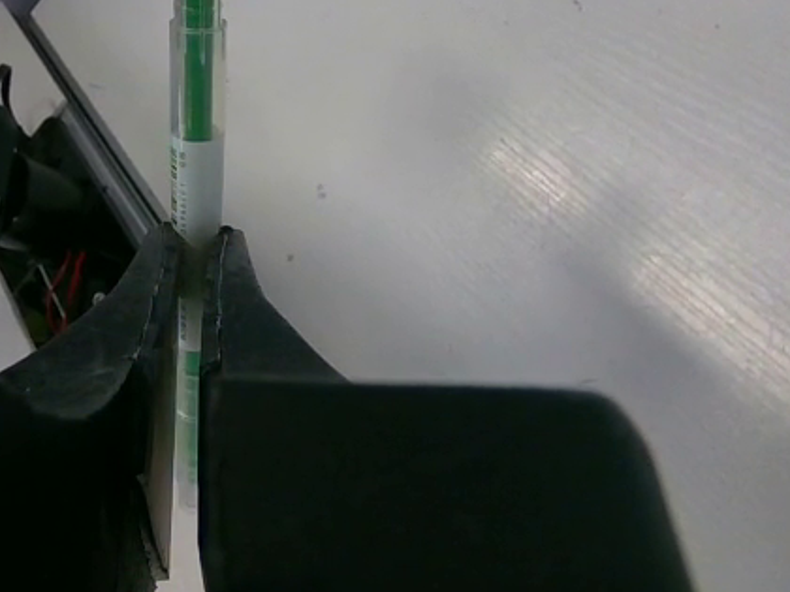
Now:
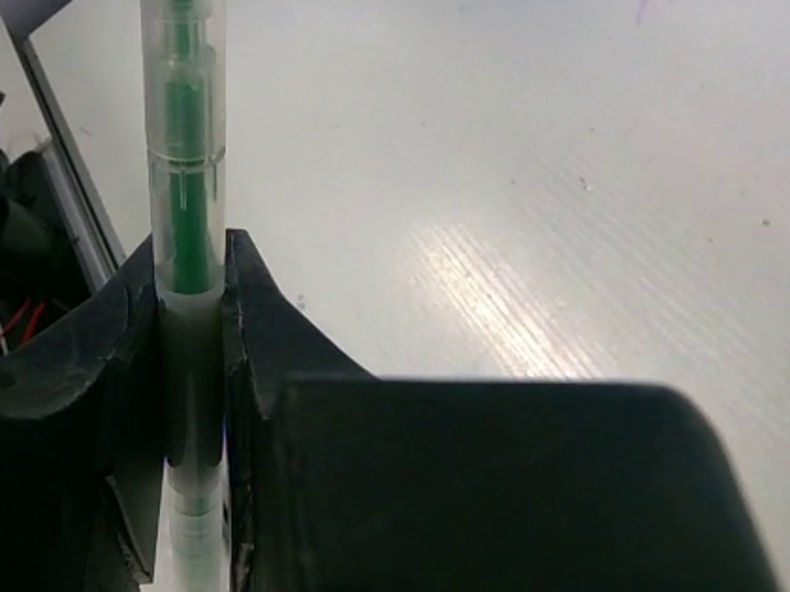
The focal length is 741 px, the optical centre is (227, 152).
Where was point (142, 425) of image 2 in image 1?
on the gripper
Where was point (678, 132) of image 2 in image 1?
out of view
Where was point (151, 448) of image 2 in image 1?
on the gripper
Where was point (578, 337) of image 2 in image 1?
[595, 156]
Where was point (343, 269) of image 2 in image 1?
[355, 150]
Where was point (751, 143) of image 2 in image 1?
out of view
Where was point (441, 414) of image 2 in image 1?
on the gripper
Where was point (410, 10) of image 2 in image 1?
out of view
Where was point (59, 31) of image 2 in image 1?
out of view
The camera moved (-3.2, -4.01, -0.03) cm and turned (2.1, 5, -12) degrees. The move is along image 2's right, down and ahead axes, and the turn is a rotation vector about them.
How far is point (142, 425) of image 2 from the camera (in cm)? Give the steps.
Same point in image 1: it moves with the camera, so can't triangulate
Depth by eye ≈ 9.7 cm
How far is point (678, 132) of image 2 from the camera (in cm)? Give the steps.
Same point in image 1: out of view, so can't triangulate
Depth by eye ≈ 36.3 cm
